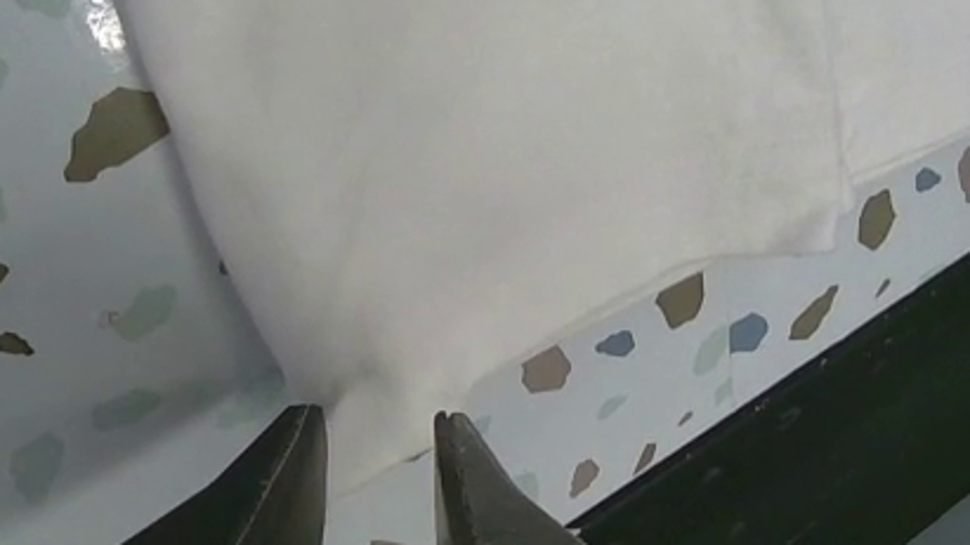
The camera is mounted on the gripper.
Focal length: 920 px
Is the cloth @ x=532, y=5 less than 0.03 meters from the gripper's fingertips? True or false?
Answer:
false
